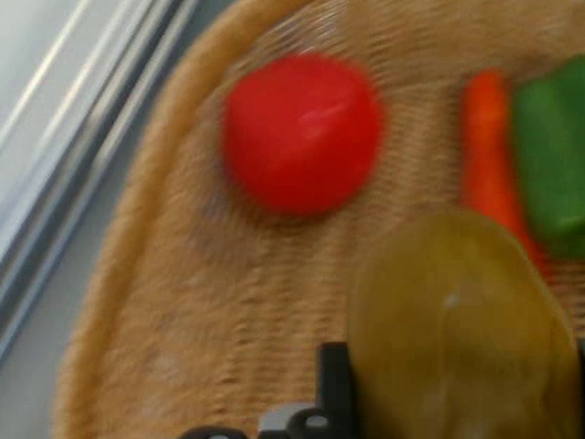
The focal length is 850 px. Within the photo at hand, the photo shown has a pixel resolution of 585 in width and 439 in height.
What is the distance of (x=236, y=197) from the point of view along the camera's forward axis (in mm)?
434

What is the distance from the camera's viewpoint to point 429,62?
1.491 ft

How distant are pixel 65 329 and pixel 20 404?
2.52 inches

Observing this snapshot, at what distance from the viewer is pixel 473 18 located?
441 millimetres

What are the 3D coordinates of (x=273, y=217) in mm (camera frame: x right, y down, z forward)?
(-10, -1, 435)

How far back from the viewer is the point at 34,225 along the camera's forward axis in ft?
1.752

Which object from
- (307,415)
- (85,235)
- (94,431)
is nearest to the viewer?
(307,415)

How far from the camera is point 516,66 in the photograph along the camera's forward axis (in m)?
0.439

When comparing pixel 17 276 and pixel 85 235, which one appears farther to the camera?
pixel 85 235

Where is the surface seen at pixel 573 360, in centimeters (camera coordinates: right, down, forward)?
(5.5, 2.8, 16.5)

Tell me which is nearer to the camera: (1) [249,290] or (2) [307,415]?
(2) [307,415]

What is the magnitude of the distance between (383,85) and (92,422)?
22.9 cm

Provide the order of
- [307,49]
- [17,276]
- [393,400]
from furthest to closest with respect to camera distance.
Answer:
[17,276] → [307,49] → [393,400]

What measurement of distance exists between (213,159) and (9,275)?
174 mm

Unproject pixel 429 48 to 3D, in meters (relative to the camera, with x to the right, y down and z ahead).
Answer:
(0.073, -0.091, 0.452)

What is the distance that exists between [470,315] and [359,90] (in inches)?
9.53

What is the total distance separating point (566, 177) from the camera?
0.351m

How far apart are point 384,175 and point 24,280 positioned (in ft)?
0.807

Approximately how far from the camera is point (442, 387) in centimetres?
15.7

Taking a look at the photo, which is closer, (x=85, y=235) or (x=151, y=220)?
(x=151, y=220)

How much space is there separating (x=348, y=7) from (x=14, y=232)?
0.240 metres

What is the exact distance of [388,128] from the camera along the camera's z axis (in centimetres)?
44.9

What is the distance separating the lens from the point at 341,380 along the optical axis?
0.164m
